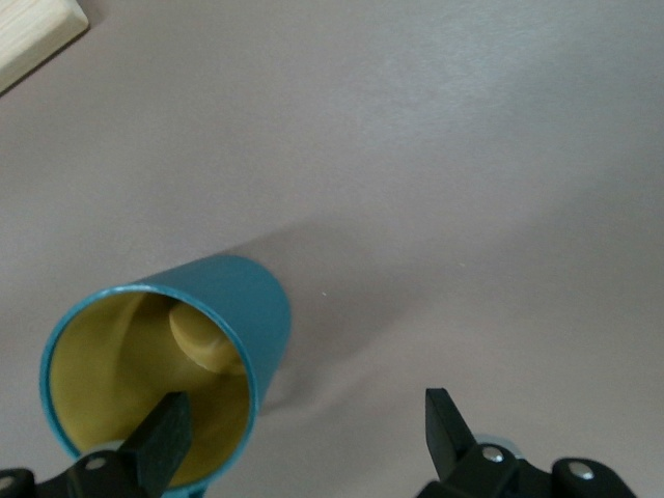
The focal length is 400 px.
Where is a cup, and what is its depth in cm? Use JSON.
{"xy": [201, 327], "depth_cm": 22.4}
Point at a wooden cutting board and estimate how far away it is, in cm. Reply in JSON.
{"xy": [35, 26], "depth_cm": 21.4}
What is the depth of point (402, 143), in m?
0.22
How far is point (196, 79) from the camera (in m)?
0.22
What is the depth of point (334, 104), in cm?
21.9
